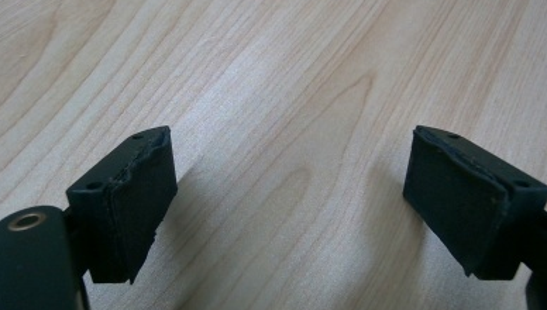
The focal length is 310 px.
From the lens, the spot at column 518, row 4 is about 140 millimetres away.
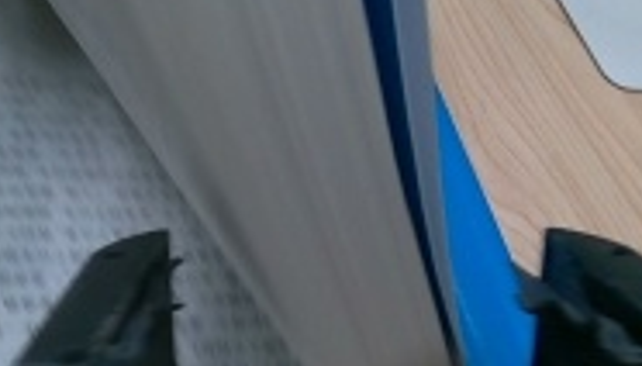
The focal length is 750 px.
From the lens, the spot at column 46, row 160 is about 209 millimetres away.
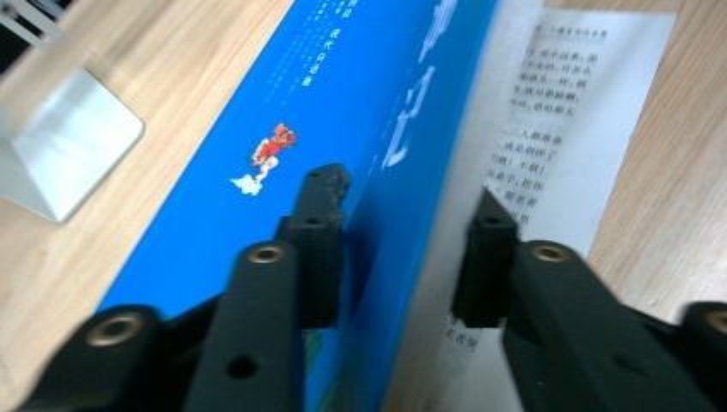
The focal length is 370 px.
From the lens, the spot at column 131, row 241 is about 214 millimetres away.
